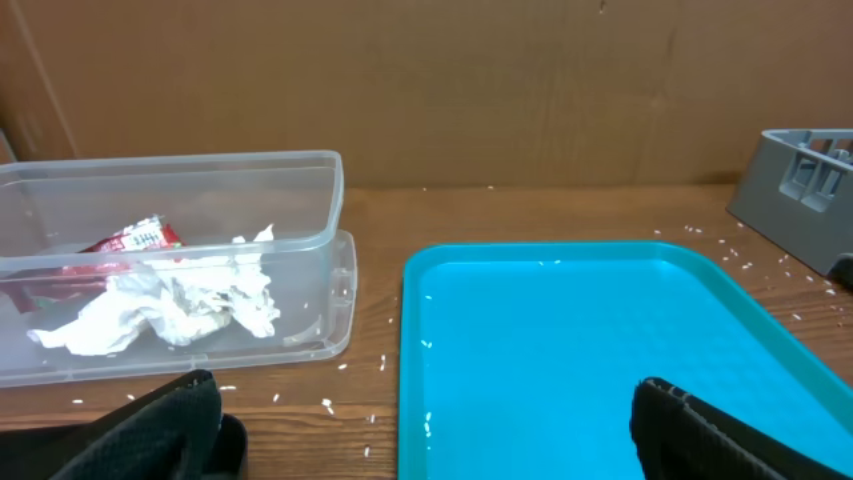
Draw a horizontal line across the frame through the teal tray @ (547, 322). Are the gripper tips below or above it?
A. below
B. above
A
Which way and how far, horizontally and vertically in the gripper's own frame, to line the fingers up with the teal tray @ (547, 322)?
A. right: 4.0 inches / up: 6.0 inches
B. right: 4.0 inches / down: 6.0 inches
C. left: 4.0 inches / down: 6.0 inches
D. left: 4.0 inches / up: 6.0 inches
B
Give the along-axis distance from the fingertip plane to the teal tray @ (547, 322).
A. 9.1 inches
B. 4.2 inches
A
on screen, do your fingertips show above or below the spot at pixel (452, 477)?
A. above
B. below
A
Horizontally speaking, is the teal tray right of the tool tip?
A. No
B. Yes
B
